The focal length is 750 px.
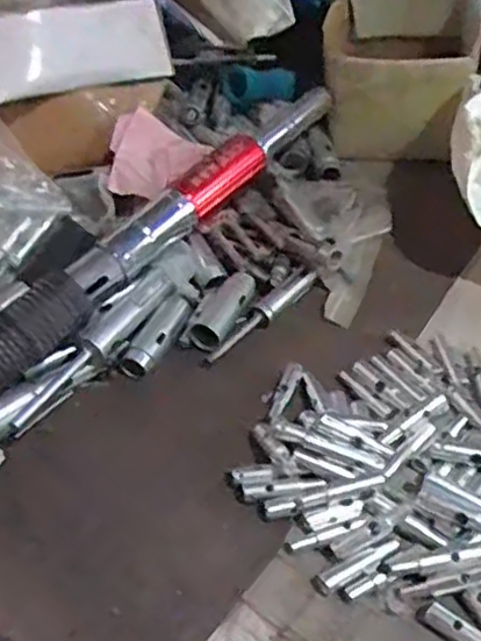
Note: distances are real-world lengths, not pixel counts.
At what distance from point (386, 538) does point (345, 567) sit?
2.9cm

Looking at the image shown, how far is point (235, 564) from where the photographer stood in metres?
0.42

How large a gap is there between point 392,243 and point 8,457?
340 millimetres

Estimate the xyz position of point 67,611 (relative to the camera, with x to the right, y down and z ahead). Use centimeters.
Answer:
(-9.5, 15.9, 40.4)

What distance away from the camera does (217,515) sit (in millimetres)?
445

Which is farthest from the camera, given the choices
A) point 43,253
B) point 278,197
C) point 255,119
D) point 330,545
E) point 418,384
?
point 255,119

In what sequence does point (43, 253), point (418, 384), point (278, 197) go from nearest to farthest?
1. point (418, 384)
2. point (43, 253)
3. point (278, 197)

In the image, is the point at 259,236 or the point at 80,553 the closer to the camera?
the point at 80,553

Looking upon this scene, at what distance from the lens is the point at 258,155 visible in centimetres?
61.1

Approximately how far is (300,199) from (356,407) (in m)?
0.21

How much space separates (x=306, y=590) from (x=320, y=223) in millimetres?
312

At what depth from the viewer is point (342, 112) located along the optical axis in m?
0.68

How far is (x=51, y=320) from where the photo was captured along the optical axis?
1.692ft

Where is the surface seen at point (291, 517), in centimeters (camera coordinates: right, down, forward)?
(3.0, 11.6, 43.6)

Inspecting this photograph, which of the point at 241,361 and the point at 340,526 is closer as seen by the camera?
the point at 340,526

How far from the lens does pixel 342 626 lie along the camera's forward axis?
38.5 centimetres

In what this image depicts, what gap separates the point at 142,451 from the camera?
487 mm

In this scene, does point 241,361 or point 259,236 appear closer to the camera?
point 241,361

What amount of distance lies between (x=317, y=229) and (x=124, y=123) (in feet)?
0.57

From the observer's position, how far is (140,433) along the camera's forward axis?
0.50m

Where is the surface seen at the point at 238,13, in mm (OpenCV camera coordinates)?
(-1, -260, 656)

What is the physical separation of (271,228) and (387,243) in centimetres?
9.7

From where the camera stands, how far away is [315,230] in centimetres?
60.7
